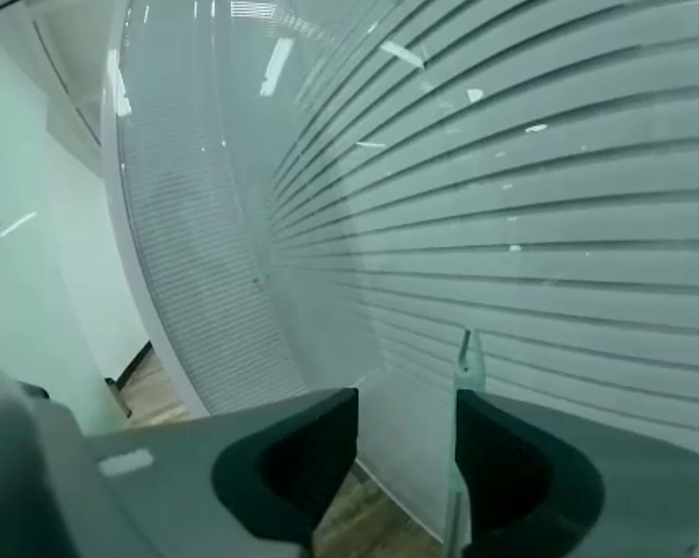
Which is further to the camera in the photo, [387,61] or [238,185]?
[238,185]

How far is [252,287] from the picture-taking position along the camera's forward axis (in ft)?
3.16

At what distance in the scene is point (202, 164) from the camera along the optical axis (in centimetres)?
84.6

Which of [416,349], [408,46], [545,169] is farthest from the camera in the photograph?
[416,349]

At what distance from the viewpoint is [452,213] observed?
0.16 metres

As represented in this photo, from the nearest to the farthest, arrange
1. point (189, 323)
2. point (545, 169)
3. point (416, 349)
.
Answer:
point (545, 169)
point (416, 349)
point (189, 323)

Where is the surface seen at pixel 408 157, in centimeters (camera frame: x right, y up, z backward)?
(4.3, 9.4, -17.6)

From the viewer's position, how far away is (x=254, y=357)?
3.179 ft

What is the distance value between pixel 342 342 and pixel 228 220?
72.0 cm

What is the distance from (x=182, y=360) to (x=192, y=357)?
0.125 ft

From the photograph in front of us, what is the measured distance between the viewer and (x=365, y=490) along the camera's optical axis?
2.262ft

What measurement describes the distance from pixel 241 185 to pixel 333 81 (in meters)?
0.73

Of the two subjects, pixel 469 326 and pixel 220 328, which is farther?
pixel 220 328

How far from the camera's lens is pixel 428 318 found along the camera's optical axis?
22.1 cm

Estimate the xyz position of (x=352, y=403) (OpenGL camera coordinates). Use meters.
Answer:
(0.000, -0.048, -0.092)

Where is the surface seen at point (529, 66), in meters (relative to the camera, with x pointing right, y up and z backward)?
(0.084, 0.109, -0.078)

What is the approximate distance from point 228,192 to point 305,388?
85.9 centimetres

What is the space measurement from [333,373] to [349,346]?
21.0 centimetres

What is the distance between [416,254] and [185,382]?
100.5 centimetres

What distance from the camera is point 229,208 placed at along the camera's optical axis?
90.8 cm

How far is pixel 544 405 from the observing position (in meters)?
0.13

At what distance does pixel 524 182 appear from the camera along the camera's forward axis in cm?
10.6

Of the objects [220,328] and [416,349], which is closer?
[416,349]
